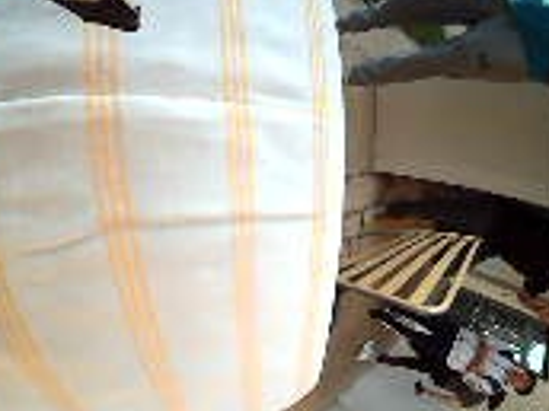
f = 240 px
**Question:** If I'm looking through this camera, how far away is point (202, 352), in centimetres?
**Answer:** 13.3 centimetres.

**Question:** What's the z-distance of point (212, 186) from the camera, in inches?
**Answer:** 4.6 inches.

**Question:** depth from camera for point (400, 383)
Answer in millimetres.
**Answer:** 2704 millimetres.

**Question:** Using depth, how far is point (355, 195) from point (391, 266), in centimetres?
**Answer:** 117.7 centimetres.

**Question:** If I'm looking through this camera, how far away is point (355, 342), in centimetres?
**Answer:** 223.8 centimetres.

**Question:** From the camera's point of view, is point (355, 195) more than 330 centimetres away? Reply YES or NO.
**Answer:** NO.

